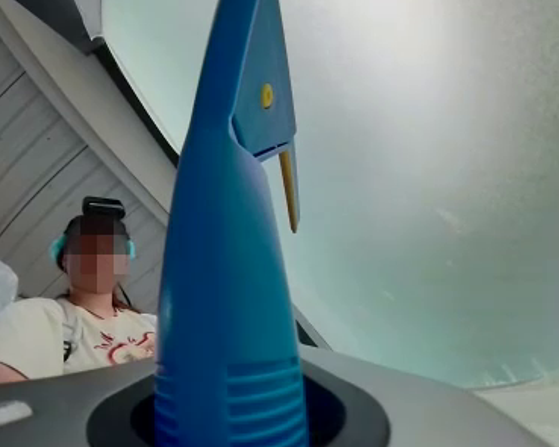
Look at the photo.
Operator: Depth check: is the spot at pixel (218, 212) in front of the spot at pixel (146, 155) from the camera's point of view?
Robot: Yes
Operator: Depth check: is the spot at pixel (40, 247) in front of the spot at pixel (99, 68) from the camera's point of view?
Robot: No
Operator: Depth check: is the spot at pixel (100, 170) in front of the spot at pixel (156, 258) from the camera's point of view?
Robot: Yes
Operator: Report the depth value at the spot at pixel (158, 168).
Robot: About 156 centimeters
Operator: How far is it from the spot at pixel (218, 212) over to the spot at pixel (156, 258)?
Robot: About 265 centimeters
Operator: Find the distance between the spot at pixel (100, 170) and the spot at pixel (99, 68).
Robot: About 82 centimeters
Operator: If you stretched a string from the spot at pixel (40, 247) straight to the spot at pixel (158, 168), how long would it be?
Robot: About 135 centimeters
